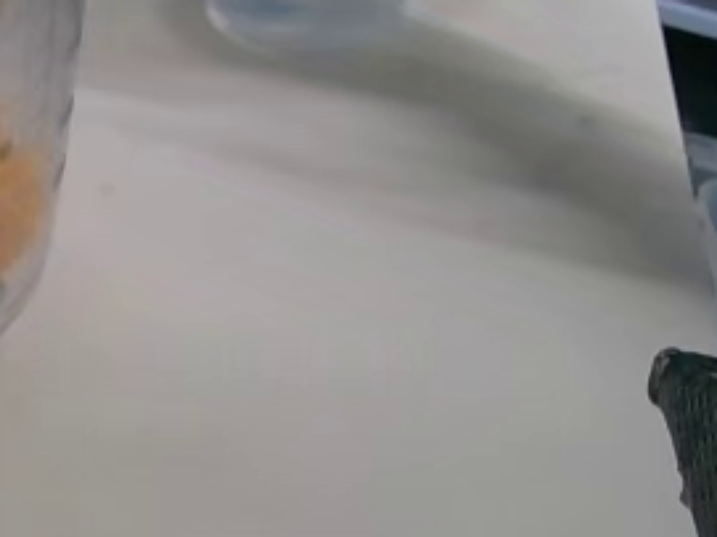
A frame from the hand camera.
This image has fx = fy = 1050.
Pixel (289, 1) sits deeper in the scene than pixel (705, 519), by 324 mm.
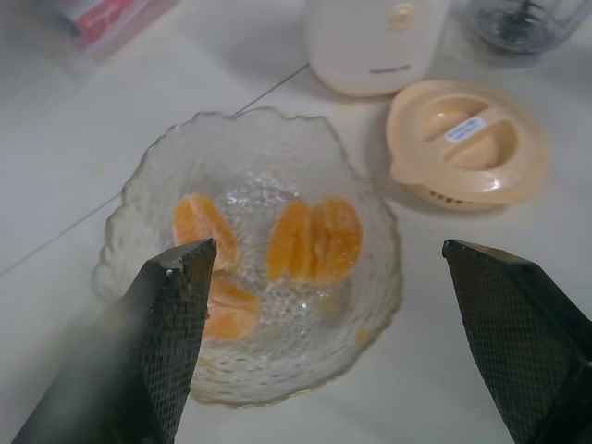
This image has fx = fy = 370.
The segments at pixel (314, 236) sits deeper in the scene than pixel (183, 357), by 184 mm.
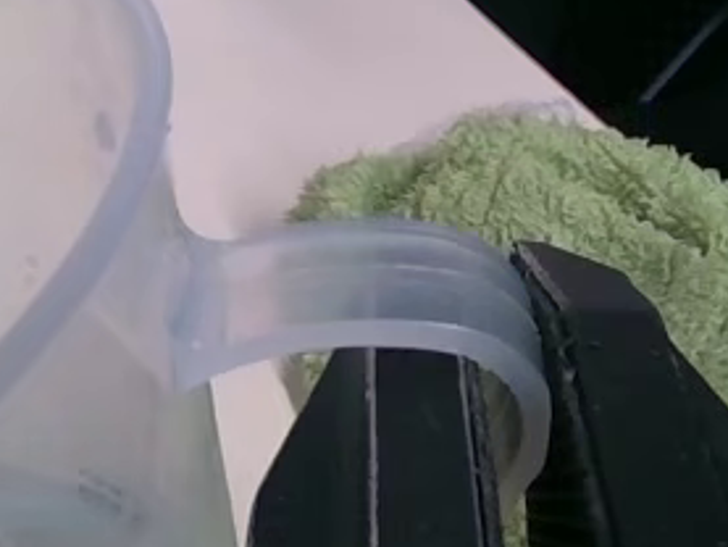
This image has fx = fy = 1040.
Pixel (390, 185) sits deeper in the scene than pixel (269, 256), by 133 mm.
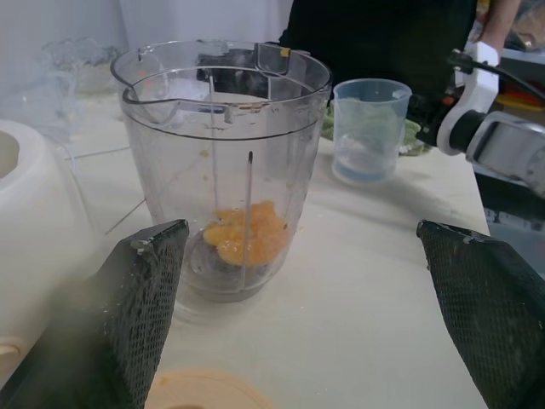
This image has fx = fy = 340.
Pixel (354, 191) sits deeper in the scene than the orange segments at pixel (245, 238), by 192 mm.
